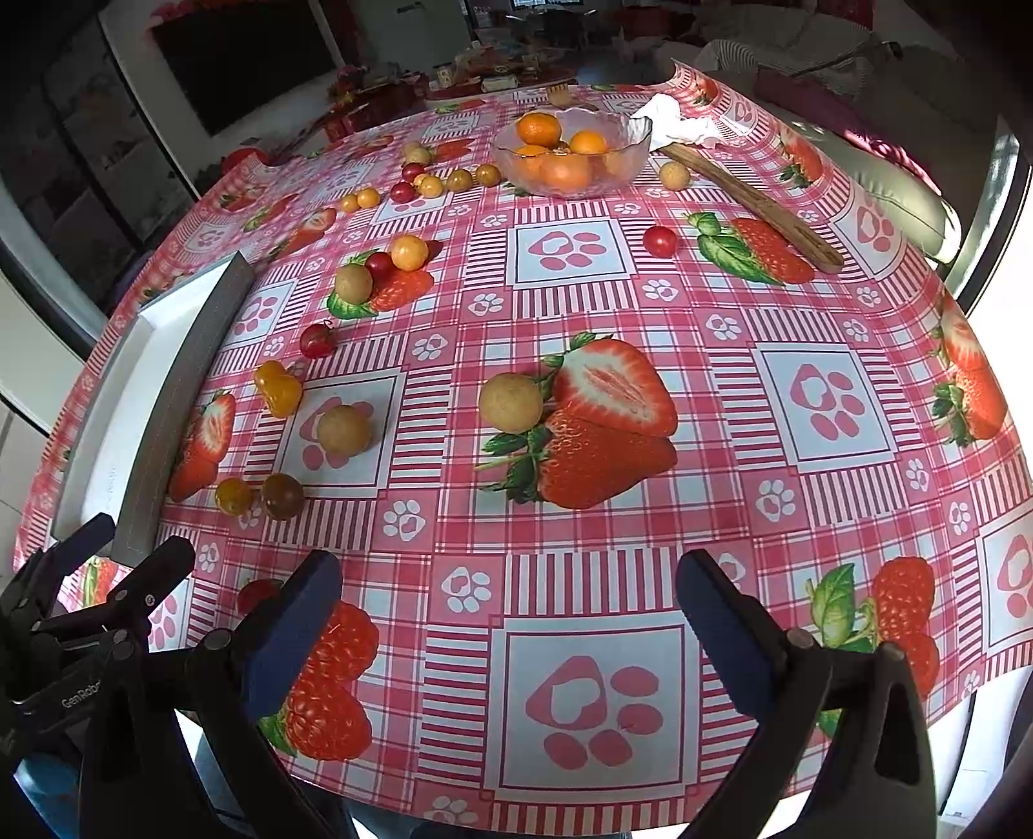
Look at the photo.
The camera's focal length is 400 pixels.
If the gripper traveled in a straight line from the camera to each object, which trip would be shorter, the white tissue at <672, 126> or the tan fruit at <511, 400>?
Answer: the tan fruit
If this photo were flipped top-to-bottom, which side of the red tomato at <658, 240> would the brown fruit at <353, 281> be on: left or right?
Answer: left
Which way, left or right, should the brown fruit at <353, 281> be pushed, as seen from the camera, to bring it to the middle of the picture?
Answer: right
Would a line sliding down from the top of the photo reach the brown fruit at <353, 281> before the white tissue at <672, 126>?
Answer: no
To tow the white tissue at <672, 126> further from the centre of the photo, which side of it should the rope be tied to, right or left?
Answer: right
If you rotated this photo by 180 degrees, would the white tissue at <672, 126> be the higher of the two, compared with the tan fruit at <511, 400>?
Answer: no
